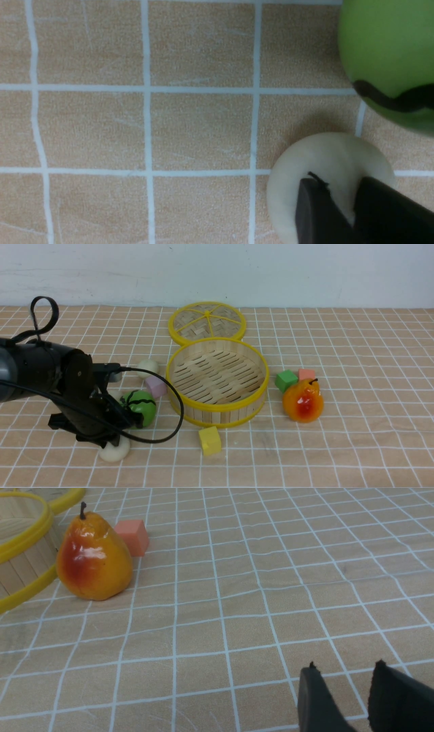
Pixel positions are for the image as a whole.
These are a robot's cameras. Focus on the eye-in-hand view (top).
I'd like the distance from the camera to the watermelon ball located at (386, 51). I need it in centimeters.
9.0cm

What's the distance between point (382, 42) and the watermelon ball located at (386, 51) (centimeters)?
0.3cm

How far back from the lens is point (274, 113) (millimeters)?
139mm

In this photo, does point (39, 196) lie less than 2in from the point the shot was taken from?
No

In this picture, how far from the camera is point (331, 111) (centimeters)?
14.0cm

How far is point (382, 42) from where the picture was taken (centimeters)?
9.1cm

